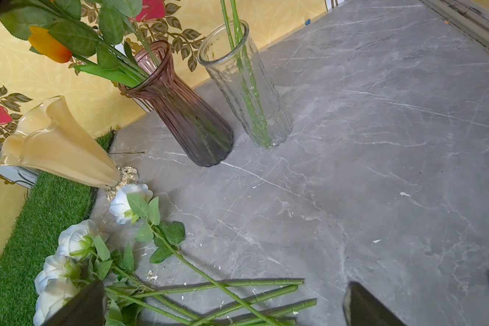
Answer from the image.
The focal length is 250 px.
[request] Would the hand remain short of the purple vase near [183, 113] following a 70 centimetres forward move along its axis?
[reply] No.
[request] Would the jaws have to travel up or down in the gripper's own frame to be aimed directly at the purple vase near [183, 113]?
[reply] Move the gripper down.
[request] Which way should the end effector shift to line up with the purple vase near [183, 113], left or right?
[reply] Should be left.
